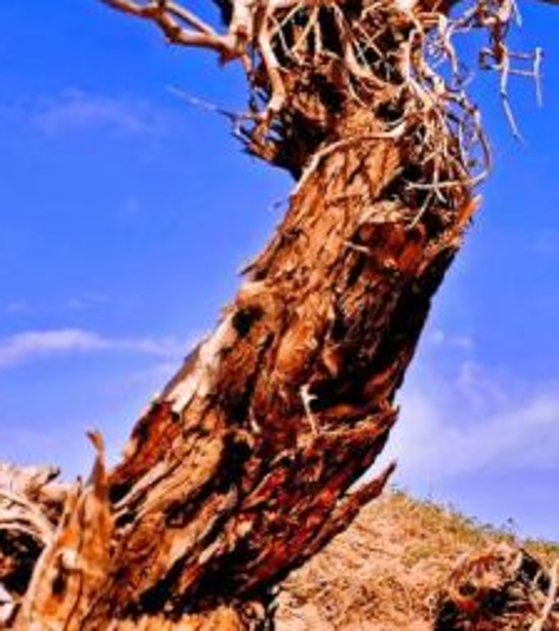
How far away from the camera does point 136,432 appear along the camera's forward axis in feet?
22.1

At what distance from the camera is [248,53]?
7.00 meters

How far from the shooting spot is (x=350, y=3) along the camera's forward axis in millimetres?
7295

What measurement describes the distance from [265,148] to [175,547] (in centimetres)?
276

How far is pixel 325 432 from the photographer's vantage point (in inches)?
271

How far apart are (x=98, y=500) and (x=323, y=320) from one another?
179cm

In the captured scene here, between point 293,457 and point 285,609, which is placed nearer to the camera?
point 293,457

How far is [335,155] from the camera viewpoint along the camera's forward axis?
6.90m

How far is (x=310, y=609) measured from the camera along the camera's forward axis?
493 inches

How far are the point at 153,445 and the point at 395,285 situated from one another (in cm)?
190

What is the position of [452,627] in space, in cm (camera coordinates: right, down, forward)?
(193, 350, 1121)

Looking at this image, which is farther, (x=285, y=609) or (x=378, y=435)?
(x=285, y=609)

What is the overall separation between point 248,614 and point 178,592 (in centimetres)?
62

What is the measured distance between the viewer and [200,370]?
6.76 m

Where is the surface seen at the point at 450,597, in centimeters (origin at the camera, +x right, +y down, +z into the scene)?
(189, 315, 1119)

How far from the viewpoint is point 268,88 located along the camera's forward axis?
716 cm

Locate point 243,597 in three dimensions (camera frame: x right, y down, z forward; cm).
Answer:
(-25, 194, 707)

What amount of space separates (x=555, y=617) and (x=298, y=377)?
6337 millimetres

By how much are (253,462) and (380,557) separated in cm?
766

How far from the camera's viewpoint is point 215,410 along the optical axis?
6.70 meters
